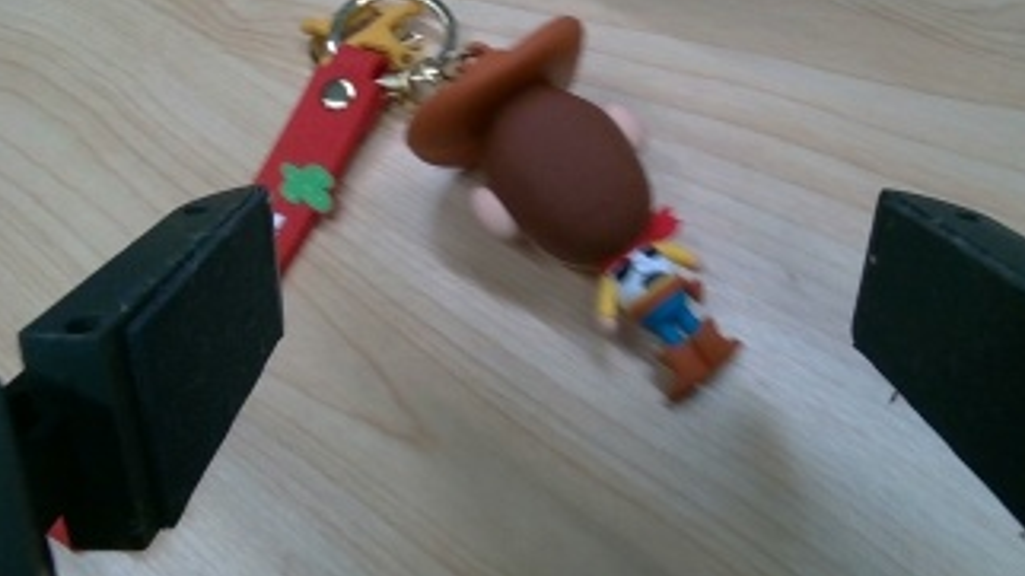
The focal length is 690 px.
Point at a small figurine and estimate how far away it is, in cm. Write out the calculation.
Position in the image: (504, 125)
Edge pixels: (469, 57), (701, 301)
Span in pixels = √((701 - 469)² + (301 - 57)²) = 337 px
Real span ≈ 6.1 cm
Distance = focal length · real span / span in pixels = 690 · 6.1 / 337 = 12.5 cm
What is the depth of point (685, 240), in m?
0.137
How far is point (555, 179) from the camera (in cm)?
12.0
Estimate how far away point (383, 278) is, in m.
0.138
